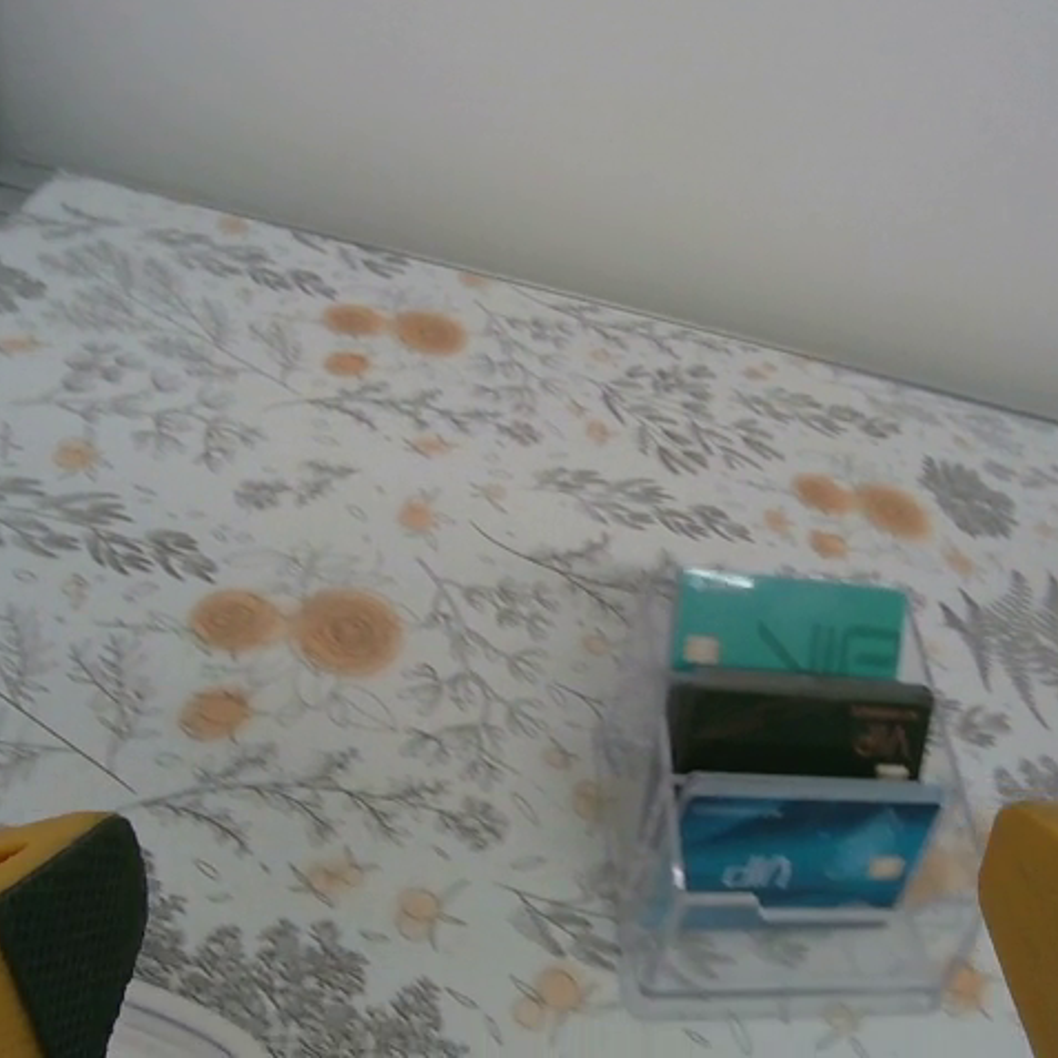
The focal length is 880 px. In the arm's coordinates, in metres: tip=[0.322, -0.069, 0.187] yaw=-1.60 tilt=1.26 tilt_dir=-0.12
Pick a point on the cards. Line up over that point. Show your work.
Cards: pixel (786, 639)
Going straight down, the gripper lands: below the image
Offset right in the image ≈ 0.113 m
Offset up in the image ≈ 0.144 m
Image right, in the arm's axes = (cos(yaw), sin(yaw)) = (cos(-1.60), sin(-1.60)) = (-0.029, -1.000)
Image up, in the arm's axes = (-sin(yaw), cos(yaw)) = (1.000, -0.029)
Move = offset right · image right + offset up · image up = 0.113 · (-0.029, -1.000) + 0.144 · (1.000, -0.029) = (0.141, -0.117) m
New position = tip + move = (0.322, -0.069) + (0.141, -0.117) = (0.463, -0.186) m
Distance to move = √(0.141² + (-0.117)²) = 0.183 m
Lined up to begin with (within 0.02 m)? 0.183 ≥ 0.02, so no
